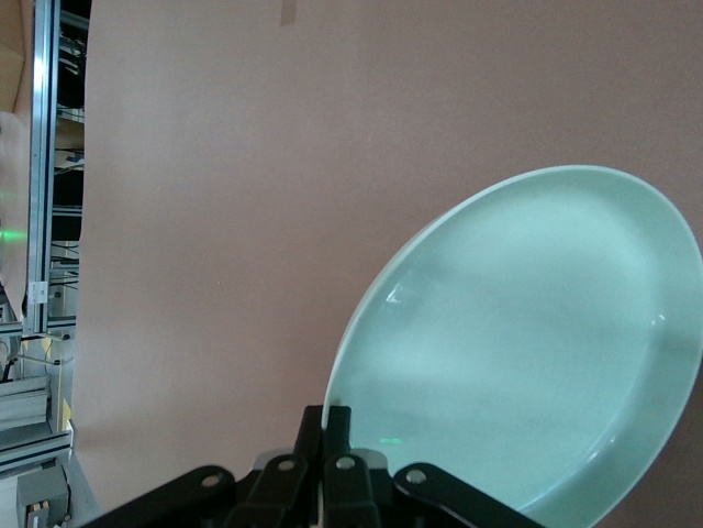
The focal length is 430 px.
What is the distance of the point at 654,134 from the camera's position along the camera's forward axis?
0.209m

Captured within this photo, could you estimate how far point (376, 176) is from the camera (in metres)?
0.335

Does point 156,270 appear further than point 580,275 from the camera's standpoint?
Yes

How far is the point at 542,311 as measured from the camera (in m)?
0.168

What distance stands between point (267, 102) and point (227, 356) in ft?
0.944

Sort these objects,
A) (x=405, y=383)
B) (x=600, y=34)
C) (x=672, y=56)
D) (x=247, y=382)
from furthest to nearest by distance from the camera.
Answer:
(x=247, y=382), (x=600, y=34), (x=672, y=56), (x=405, y=383)

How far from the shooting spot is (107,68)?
0.782 metres

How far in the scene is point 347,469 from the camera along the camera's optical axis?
0.375ft

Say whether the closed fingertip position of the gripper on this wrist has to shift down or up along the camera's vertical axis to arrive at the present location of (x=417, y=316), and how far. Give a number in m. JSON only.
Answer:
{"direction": "up", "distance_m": 0.045}

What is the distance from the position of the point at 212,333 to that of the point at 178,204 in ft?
0.626

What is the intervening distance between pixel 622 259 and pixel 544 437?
8.3cm

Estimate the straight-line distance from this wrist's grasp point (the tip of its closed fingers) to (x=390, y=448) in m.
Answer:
0.026

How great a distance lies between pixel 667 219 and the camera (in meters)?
0.159

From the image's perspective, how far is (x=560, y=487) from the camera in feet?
0.628

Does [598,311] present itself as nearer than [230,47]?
Yes

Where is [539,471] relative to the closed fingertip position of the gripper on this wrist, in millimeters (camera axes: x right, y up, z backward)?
(93, -28, -25)

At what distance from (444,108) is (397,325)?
0.194m

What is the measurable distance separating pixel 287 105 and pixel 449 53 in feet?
0.592

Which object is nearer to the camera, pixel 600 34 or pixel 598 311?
pixel 598 311

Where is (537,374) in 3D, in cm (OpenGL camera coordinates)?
(7.6, -4.4, -17.7)

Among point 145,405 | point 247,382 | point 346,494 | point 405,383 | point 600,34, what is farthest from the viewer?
point 145,405

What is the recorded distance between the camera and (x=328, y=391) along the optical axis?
14.9 cm

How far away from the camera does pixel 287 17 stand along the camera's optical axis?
1.337 feet

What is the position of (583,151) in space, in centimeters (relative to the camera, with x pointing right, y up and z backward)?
(12.5, 6.4, -23.1)

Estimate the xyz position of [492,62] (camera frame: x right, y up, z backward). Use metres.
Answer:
(0.086, 0.130, -0.266)

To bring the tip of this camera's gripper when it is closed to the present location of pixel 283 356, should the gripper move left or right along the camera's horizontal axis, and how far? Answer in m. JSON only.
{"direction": "left", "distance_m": 0.060}

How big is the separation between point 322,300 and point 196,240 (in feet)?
0.825
